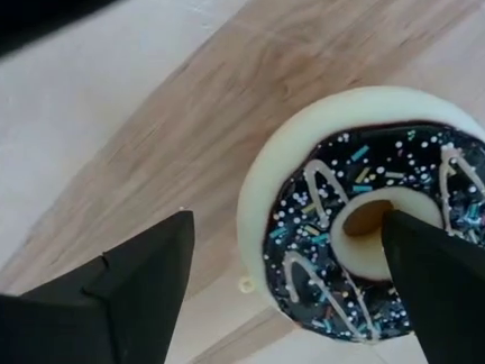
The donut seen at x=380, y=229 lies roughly 2.6 cm from the fingertips.
